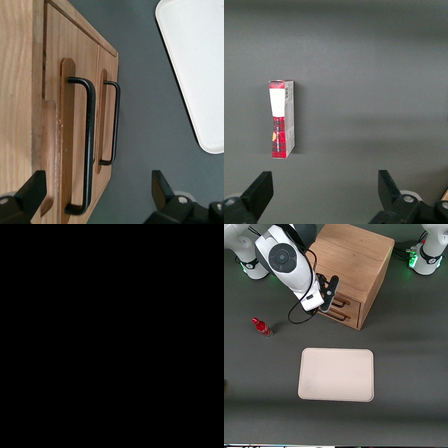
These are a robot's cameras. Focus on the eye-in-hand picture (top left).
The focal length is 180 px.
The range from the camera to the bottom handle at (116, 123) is 0.34 meters.
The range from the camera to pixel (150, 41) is 0.44 meters.
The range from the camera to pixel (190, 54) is 0.42 meters.
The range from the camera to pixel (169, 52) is 0.43 meters.
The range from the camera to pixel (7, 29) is 0.15 meters.
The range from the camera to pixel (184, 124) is 0.45 meters.
